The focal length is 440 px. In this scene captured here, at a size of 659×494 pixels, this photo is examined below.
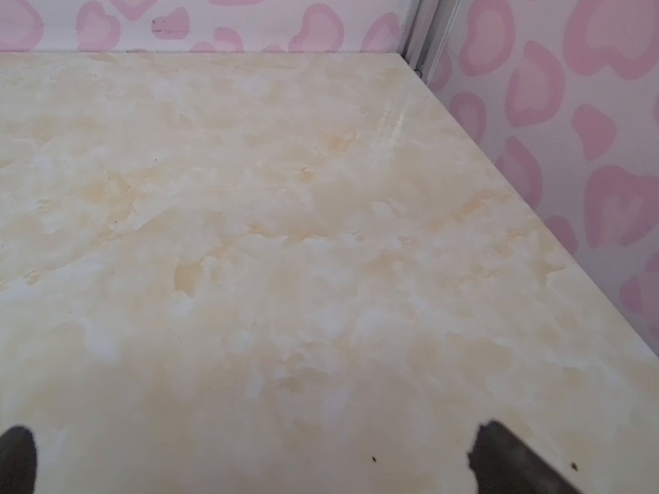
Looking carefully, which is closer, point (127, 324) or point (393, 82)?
point (127, 324)

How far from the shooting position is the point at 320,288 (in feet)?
0.813

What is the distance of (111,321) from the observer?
8.02 inches

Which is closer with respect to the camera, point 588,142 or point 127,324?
point 127,324

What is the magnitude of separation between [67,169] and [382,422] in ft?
0.744

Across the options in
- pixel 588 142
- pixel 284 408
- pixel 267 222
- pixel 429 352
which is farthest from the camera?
pixel 588 142

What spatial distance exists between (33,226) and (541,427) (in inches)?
10.72

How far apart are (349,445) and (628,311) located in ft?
0.832

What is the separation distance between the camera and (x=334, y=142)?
335 millimetres

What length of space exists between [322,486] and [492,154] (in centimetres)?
34.5

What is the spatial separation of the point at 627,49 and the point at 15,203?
407 millimetres

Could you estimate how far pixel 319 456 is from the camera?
7.64 inches

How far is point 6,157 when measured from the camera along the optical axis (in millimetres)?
250

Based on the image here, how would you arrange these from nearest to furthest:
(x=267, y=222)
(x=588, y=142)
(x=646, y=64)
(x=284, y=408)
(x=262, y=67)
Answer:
(x=284, y=408), (x=267, y=222), (x=646, y=64), (x=588, y=142), (x=262, y=67)

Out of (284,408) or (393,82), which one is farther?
(393,82)

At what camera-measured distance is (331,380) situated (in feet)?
0.710

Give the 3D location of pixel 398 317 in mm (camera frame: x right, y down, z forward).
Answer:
(33, 33, 248)

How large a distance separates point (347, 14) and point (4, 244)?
0.379 metres

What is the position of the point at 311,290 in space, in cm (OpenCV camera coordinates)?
(-1.2, 2.1, 24.6)

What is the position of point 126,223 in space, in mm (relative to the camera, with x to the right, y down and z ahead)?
(-119, -13, 242)

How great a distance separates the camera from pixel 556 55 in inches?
14.67

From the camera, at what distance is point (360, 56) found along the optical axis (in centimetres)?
43.7

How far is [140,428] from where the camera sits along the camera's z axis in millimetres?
180
